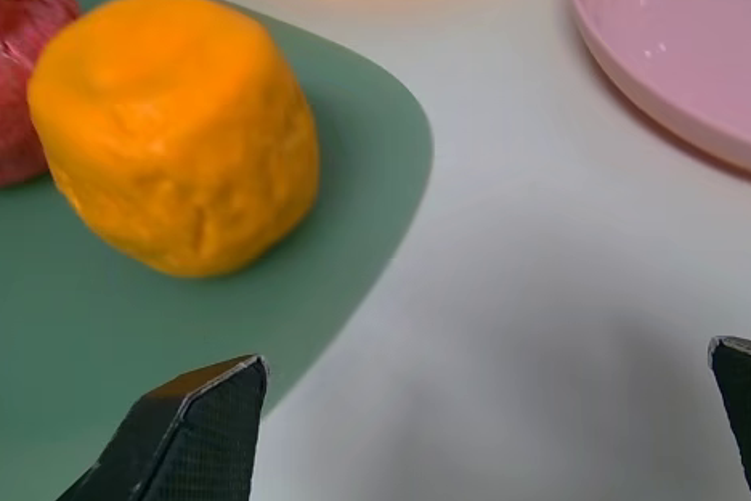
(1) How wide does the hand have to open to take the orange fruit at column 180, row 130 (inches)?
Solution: Around 2.5 in.
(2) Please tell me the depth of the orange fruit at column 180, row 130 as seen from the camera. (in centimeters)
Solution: Around 13.5 cm.
